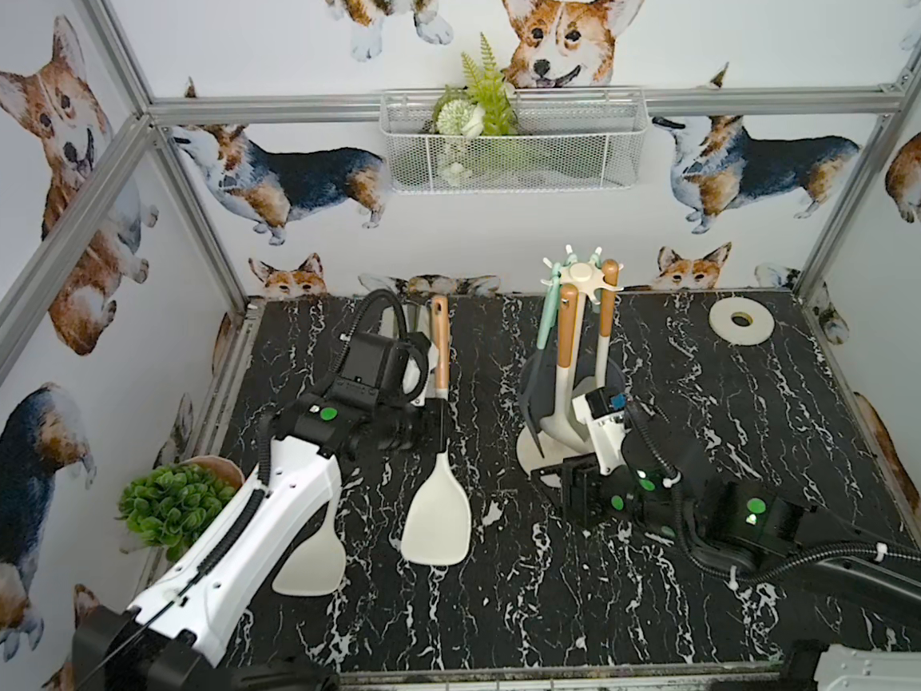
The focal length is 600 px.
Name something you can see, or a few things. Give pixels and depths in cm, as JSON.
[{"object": "white tape roll", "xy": [760, 328], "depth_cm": 118.0}, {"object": "fern and white flower", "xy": [483, 107], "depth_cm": 83.1}]
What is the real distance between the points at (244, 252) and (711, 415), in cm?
93.4
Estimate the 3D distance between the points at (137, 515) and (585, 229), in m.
0.866
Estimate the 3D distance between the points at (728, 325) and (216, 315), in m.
1.024
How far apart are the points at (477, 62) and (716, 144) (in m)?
0.465
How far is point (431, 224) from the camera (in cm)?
114.1
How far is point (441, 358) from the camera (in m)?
0.783
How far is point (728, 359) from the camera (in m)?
1.136
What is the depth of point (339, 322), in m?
1.207
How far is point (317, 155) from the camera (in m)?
1.012
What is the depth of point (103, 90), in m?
0.862
